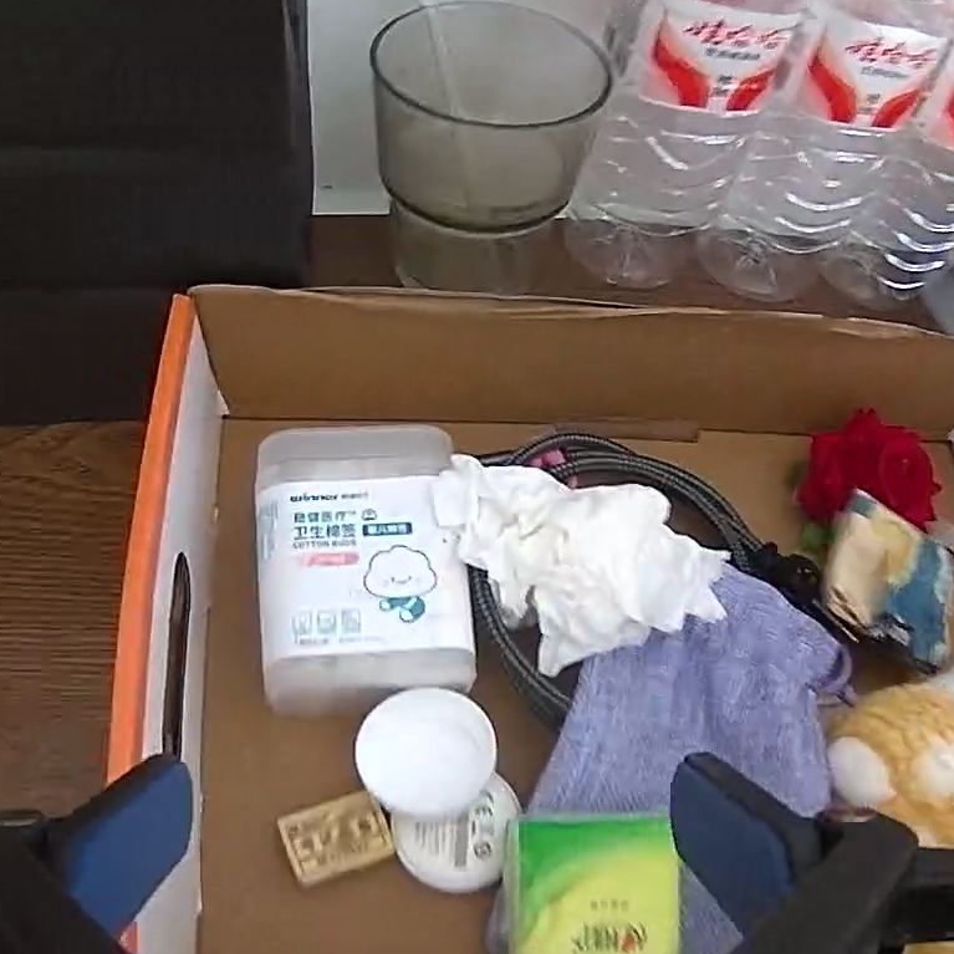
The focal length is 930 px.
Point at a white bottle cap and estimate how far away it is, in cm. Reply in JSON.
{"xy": [422, 743], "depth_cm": 27.2}
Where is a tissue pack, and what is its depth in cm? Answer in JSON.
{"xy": [595, 883], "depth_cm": 24.9}
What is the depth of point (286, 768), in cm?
28.9
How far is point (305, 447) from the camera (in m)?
0.292
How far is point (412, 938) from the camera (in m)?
0.267
